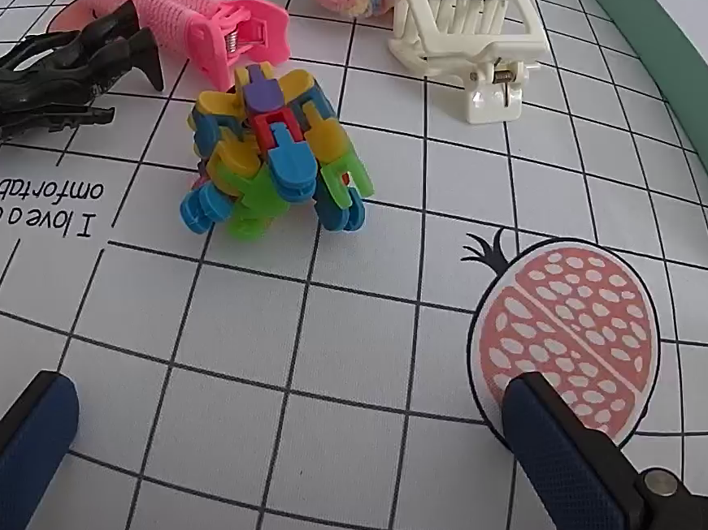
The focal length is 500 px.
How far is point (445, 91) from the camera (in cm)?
16.9
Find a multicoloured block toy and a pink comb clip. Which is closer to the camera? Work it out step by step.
Multicoloured block toy: pixel (274, 147), depth ≈ 10.7 cm
Pink comb clip: pixel (219, 33), depth ≈ 15.2 cm
Depths: 10.7 < 15.2
Closer to the camera: multicoloured block toy
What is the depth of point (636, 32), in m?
0.185
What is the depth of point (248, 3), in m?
0.155
